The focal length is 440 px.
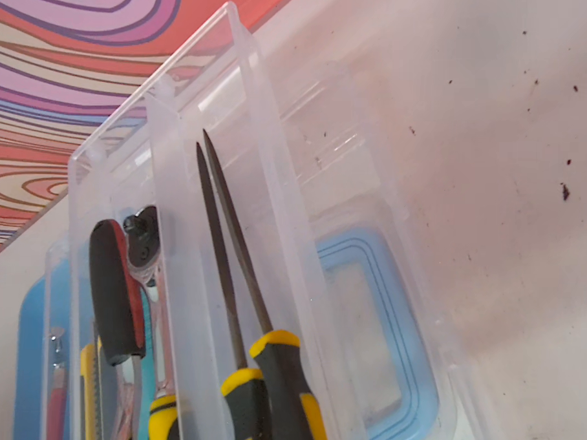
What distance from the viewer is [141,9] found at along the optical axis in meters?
0.44

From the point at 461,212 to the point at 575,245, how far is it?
61 mm

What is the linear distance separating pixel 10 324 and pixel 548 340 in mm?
597

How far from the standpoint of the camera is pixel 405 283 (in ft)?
0.81

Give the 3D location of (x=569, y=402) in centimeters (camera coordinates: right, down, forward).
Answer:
(12.5, 7.8, 17.7)

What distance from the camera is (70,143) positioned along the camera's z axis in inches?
22.06

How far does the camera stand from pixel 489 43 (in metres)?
0.26

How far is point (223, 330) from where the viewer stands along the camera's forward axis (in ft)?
0.55

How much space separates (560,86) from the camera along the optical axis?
0.23 m

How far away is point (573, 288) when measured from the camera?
191 millimetres

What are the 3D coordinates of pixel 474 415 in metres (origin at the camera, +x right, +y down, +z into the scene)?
(0.090, 0.092, 0.201)

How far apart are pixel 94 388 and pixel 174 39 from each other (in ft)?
1.17

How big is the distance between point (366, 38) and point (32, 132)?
0.41 m

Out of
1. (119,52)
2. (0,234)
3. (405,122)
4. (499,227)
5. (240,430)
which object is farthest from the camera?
(0,234)

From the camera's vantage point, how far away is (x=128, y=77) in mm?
498

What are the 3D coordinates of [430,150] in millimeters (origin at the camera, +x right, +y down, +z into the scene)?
(85, -39, 265)

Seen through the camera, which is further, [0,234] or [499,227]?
[0,234]

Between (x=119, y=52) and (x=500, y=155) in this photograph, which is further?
(x=119, y=52)

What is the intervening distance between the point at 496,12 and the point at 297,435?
0.855 feet

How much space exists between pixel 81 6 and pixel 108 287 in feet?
1.07

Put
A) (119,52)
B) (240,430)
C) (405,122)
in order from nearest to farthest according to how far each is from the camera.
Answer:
1. (240,430)
2. (405,122)
3. (119,52)

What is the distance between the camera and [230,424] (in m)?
0.15

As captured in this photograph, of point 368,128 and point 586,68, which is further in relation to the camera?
point 368,128
